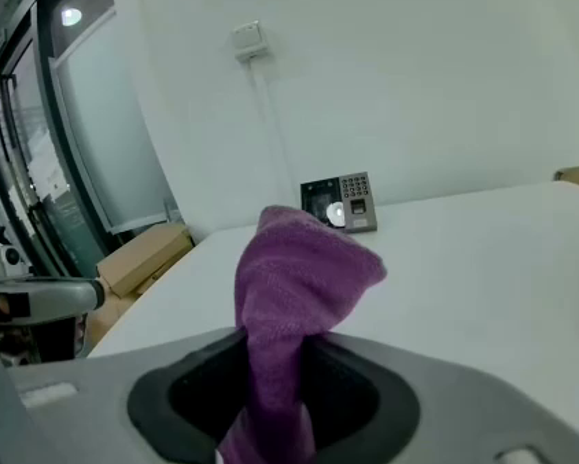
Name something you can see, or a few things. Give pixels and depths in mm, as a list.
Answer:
- purple cloth [287, 319]: 92 mm

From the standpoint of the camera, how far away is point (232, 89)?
49.2 cm

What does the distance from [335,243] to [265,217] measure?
45 mm

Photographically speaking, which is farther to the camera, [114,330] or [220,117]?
[220,117]

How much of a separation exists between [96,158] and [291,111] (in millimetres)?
1274

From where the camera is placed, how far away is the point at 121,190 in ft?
3.33

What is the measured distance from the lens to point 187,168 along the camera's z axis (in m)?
0.58

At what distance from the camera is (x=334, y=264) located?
0.326ft

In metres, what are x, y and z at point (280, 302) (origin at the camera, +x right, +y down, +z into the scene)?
(-0.004, 0.033, 0.095)

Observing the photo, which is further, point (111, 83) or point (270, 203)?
point (111, 83)

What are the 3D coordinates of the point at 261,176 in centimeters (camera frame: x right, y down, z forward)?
(-8.2, -16.5, 59.7)

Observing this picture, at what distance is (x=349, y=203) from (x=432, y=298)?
25.1cm

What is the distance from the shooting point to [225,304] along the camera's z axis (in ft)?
1.10

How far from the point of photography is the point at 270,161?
577 millimetres

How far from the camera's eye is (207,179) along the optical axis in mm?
599

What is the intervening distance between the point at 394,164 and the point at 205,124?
1.835 ft

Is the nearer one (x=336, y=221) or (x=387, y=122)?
(x=336, y=221)

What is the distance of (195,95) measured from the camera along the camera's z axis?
494 millimetres
